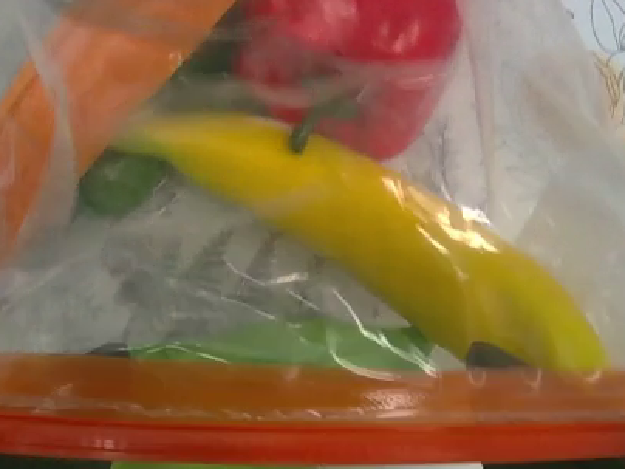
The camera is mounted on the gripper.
The red pepper within 8.3 centimeters of the fingers' ends? (Y/N)
N
